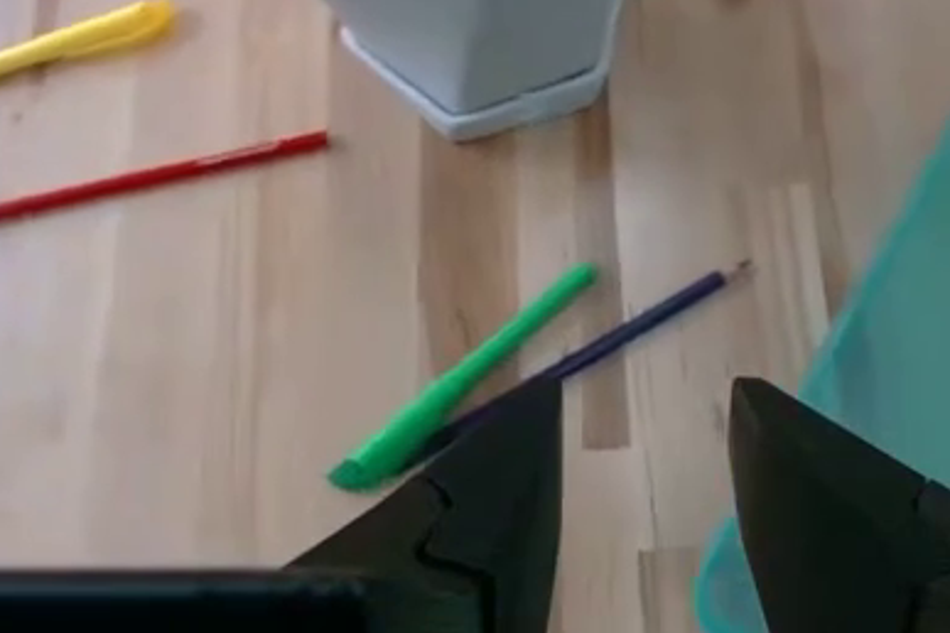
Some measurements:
Input: Should a rope on the red pencil located at (138,177) be pulled rightwards to centre it in the frame?
A: no
B: yes
Output: B
Input: Would you agree or disagree with calling it a mistake to say the green pen located at (465,376) is left of the gripper from the camera's view?
A: agree
B: disagree
Output: B
Input: To slide the dark pencil located at (619,332) toward the green pen located at (465,376), which way should I push it, right or left, from the camera's view?
A: right
B: left
Output: B
Input: Would the test x < width / 2 evaluate to true for the yellow pen located at (25,52)?
A: yes
B: no
Output: A
Input: If the robot collected items in top-down order as shown in the photo, which of the green pen located at (465,376) or the red pencil located at (138,177) would be collected earlier?
A: the green pen
B: the red pencil
Output: B
Input: After a left-right flip of the image, is the yellow pen located at (25,52) to the left or right of the dark pencil located at (619,332)?
A: left
B: right
Output: B
